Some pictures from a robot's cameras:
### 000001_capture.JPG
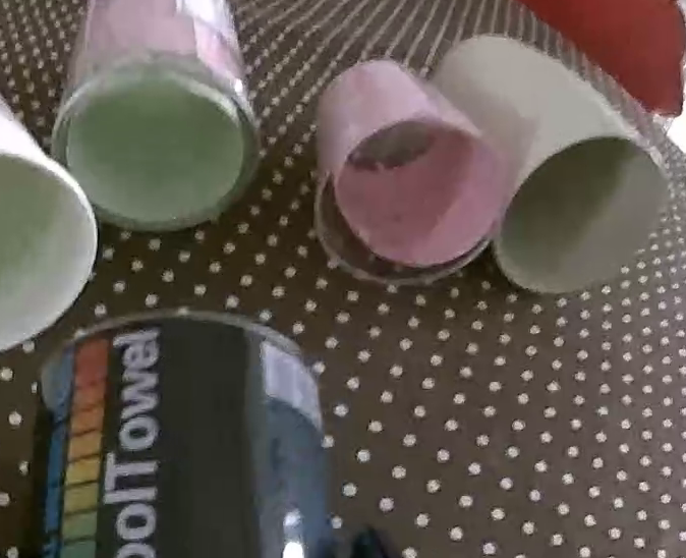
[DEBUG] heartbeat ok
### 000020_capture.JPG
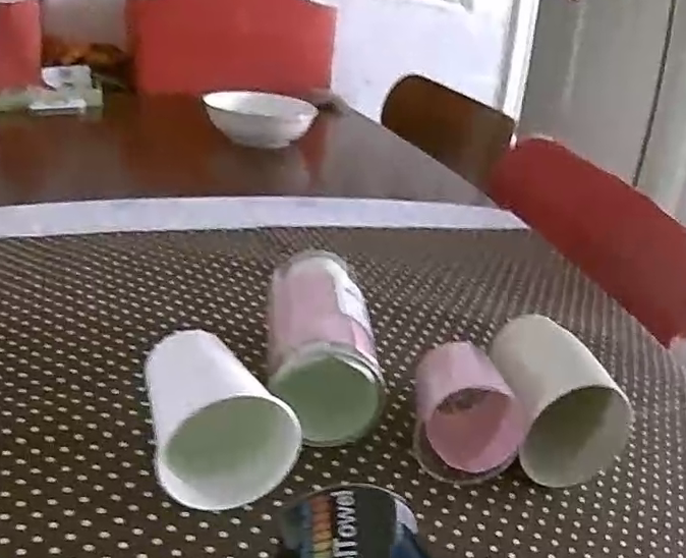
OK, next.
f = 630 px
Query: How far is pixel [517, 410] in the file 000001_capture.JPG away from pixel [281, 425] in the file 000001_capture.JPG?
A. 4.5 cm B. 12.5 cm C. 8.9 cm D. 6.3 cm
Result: B. 12.5 cm
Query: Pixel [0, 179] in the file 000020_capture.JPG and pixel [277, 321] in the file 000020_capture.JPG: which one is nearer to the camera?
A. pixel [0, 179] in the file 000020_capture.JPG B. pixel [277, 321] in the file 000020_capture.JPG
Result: B. pixel [277, 321] in the file 000020_capture.JPG
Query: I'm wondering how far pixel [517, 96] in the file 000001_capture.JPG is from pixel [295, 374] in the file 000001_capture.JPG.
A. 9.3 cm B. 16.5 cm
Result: B. 16.5 cm
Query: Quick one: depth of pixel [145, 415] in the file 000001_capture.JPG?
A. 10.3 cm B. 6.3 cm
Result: A. 10.3 cm
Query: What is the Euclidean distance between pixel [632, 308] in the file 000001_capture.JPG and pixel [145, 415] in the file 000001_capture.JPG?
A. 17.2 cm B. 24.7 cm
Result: B. 24.7 cm
